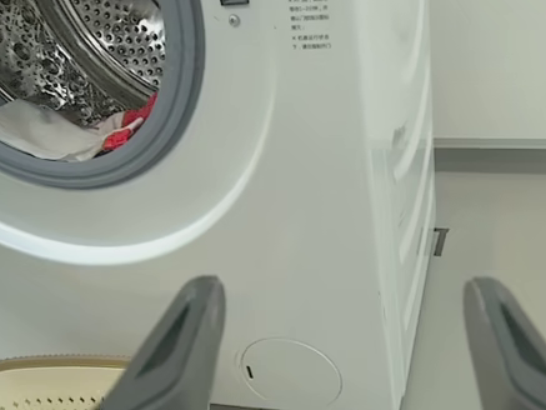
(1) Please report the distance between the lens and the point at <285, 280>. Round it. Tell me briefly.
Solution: Roughly 53 centimeters.
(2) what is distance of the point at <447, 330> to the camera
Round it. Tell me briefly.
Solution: 75 centimeters from the camera.
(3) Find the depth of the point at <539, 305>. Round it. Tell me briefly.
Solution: The camera is 75 centimeters from the point at <539, 305>.
